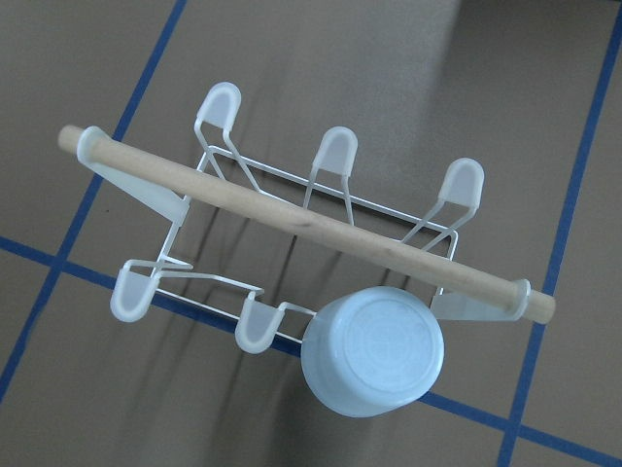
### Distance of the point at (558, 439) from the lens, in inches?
about 14.0 inches

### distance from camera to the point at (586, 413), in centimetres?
about 36.0 centimetres

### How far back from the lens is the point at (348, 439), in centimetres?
about 35.7 centimetres

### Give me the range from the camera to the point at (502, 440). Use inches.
about 14.0 inches

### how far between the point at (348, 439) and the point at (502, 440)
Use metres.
about 0.123 metres

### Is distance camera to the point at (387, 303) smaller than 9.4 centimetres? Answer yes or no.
no

